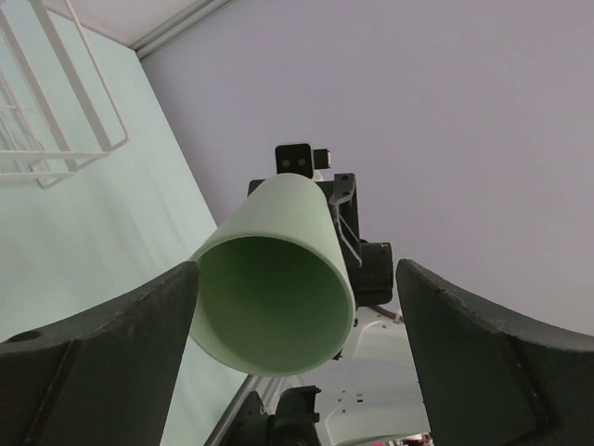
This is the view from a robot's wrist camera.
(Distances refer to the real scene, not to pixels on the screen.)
range pixel (317, 216) to pixel (406, 230) - 0.608 m
lens-to-pixel (119, 185) distance - 0.557 m
nearer of pixel (278, 432) and pixel (293, 216) - Pixel (293, 216)
pixel (317, 216)-to-pixel (459, 222) depth gap - 0.544 m
pixel (136, 371) camera range - 0.094 m
pixel (406, 230) distance from viewpoint - 0.771 m
Distance (pixel (278, 432), pixel (136, 371)) - 0.480 m
